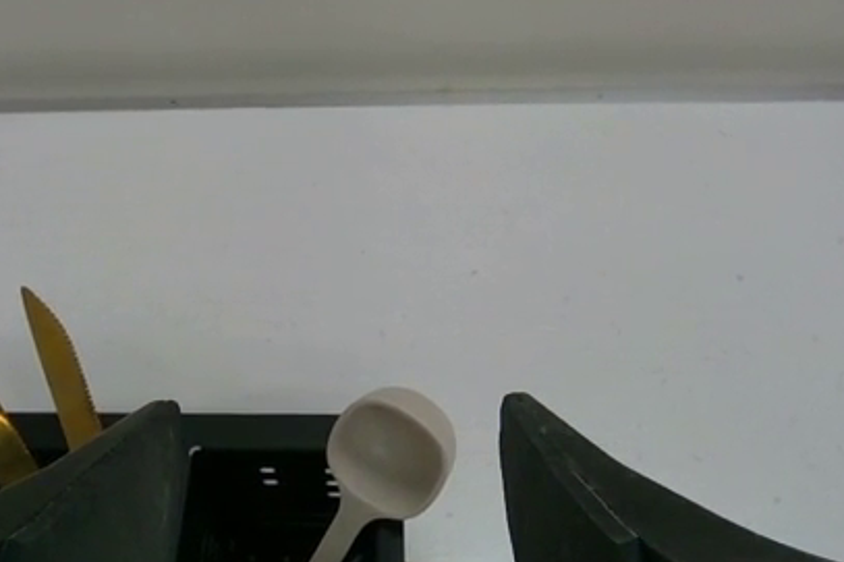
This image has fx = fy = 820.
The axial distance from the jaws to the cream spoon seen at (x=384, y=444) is 2.8 in.
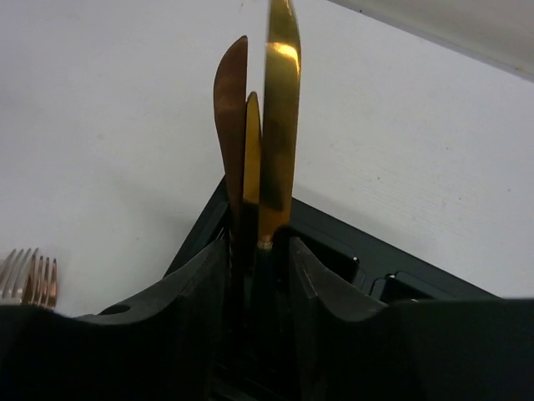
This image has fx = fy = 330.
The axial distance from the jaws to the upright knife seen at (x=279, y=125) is 0.6 in.
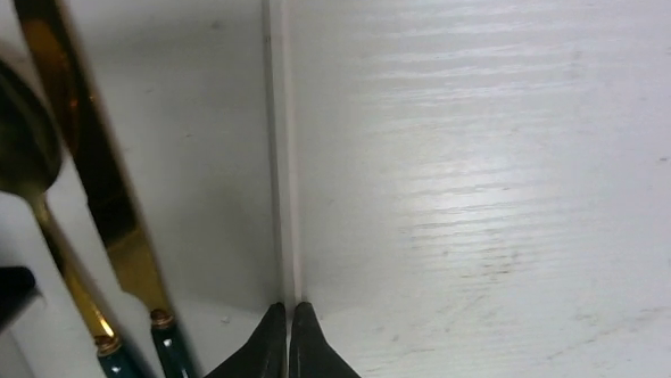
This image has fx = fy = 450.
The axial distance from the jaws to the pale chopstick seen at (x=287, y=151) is 0.8 in.
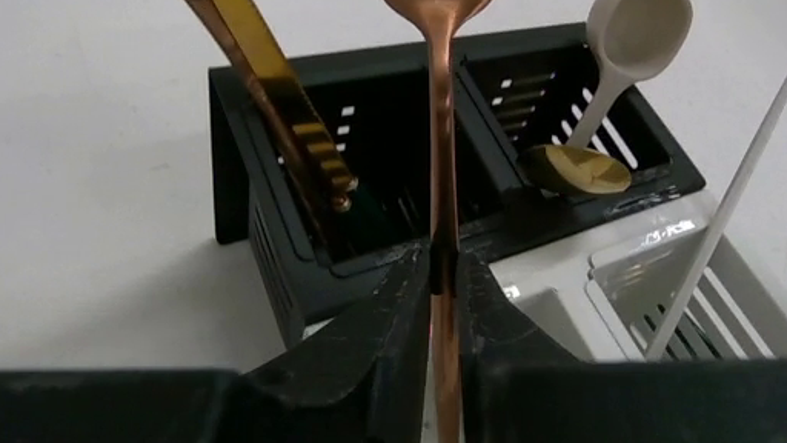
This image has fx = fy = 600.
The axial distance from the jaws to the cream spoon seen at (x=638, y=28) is 5.8 in.
